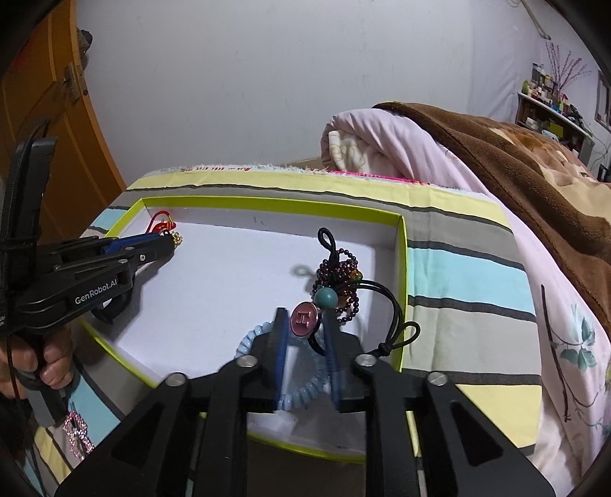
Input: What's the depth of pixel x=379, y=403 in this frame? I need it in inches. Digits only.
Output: 2.0
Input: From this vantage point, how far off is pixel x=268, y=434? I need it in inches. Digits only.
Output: 3.8
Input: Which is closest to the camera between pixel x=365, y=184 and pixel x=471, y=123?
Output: pixel x=365, y=184
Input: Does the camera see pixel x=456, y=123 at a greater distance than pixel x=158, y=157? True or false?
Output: False.
